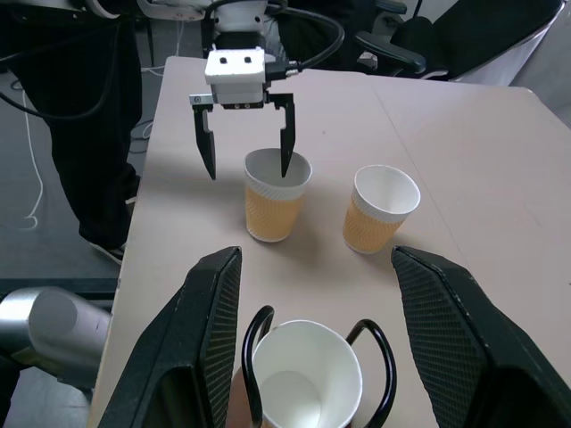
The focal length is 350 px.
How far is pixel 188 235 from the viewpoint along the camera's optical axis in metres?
0.404

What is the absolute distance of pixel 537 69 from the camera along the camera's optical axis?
3.302 ft

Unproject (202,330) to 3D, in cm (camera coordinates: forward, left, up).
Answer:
(6.5, 1.5, -2.2)

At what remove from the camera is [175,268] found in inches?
14.75

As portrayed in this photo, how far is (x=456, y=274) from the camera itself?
77 millimetres

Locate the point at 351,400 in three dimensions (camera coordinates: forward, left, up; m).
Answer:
(0.231, -0.046, -0.123)

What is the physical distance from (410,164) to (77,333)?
0.520 m

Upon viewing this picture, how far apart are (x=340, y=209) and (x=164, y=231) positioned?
220 millimetres

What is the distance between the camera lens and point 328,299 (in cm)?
37.7

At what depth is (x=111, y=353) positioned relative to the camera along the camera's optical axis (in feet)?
1.021

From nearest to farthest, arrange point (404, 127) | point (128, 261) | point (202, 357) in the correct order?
point (202, 357)
point (128, 261)
point (404, 127)

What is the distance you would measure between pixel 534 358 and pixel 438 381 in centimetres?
2.2

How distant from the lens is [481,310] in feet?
0.222

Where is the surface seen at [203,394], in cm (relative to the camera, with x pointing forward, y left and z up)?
(6.2, 1.4, -3.2)

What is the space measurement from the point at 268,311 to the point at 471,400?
16.9 cm

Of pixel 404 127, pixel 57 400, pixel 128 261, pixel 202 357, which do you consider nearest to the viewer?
pixel 202 357

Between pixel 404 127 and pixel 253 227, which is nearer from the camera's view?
pixel 253 227

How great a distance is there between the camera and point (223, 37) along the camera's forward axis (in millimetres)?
343

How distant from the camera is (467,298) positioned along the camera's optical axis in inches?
2.78

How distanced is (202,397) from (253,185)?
11.76 inches

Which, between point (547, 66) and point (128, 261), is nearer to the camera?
point (128, 261)

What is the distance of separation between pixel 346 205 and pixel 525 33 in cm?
92.4
